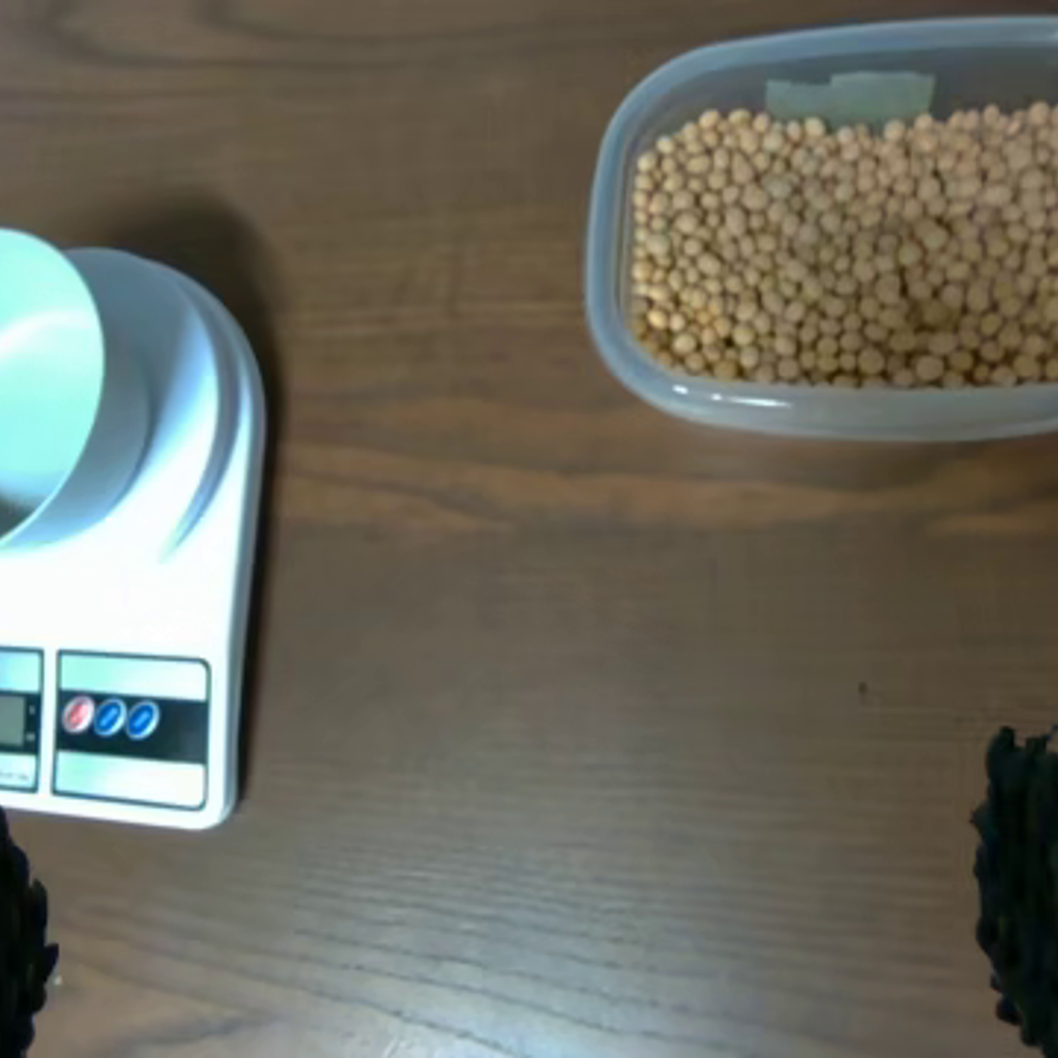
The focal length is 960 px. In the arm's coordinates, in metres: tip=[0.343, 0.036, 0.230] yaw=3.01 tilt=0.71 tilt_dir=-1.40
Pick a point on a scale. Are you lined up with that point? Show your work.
Scale: at (74, 636)
Spot straight below the gripper: (650, 796)
Offset right in the picture ≈ -0.214 m
Offset up in the picture ≈ 0.056 m
Picture right, in the arm's axes = (cos(yaw), sin(yaw)) = (cos(3.01), sin(3.01)) = (-0.991, 0.131)
Picture up, in the arm's axes = (-sin(yaw), cos(yaw)) = (-0.131, -0.991)
Move = offset right × picture right + offset up × picture up = -0.214 × (-0.991, 0.131) + 0.056 × (-0.131, -0.991) = (0.205, -0.084) m
Goal = tip + move = (0.343, 0.036) + (0.205, -0.084) = (0.548, -0.048) m
Length of the move = √(0.205² + (-0.084)²) = 0.222 m
Lined up (within 0.02 m)? 0.222 ≥ 0.02, so no
